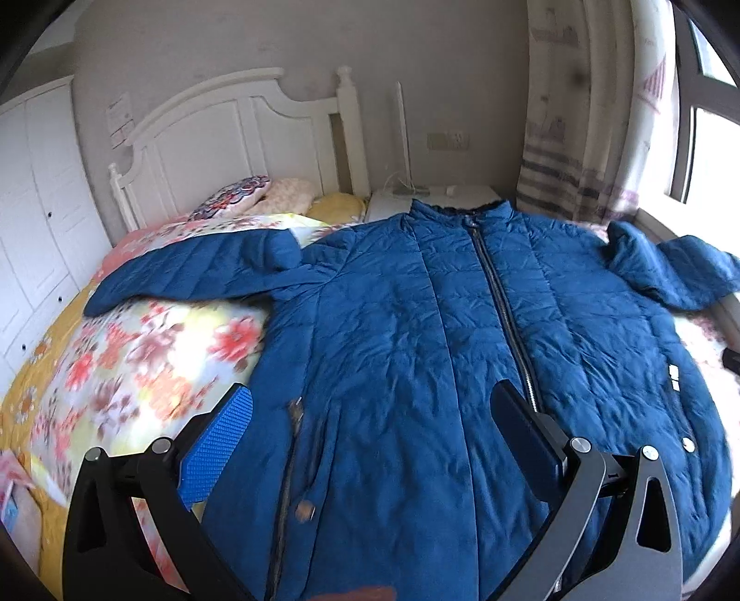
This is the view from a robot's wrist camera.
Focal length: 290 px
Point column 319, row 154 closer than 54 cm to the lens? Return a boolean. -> False
